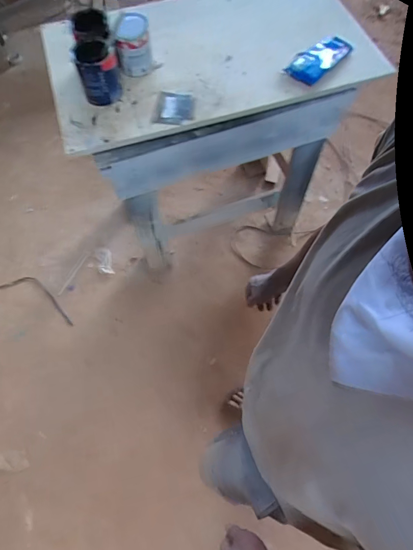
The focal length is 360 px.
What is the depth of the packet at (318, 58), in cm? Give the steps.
Endpoints: (294, 79), (342, 38)
Physical size ≈ 18.6 cm
Size in pixels = √((342 - 294)² + (79 - 38)²) = 63 px
Depth = focal length × physical size / size in pixels = 360 × 18.6 / 63 = 106.3 cm
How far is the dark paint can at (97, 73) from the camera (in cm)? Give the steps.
Endpoints: (90, 40), (106, 106)
Physical size ≈ 18.1 cm
Size in pixels = √((106 - 90)² + (106 - 40)²) = 68 px
Depth = focal length × physical size / size in pixels = 360 × 18.1 / 68 = 95.8 cm
